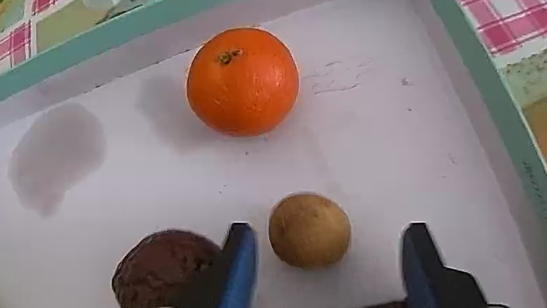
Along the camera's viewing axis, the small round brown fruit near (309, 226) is 125 mm out.
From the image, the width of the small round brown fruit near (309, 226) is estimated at 24 mm.
